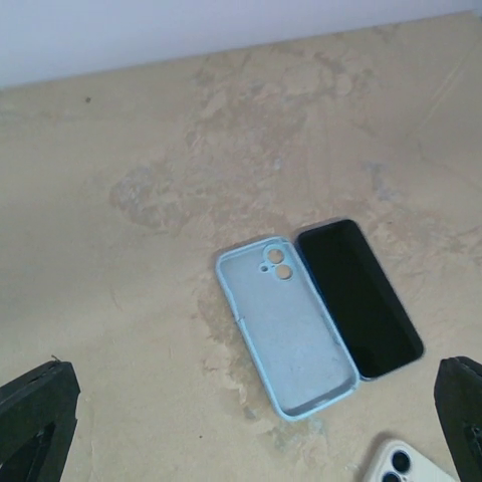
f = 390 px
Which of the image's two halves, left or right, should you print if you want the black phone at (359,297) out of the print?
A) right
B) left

B) left

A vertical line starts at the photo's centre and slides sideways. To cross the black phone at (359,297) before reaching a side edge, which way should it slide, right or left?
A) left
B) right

B) right

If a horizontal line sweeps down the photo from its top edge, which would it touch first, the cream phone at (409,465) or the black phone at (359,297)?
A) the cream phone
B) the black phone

B) the black phone

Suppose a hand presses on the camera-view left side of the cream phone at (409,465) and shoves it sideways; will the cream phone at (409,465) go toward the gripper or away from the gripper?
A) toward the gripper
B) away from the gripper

B) away from the gripper

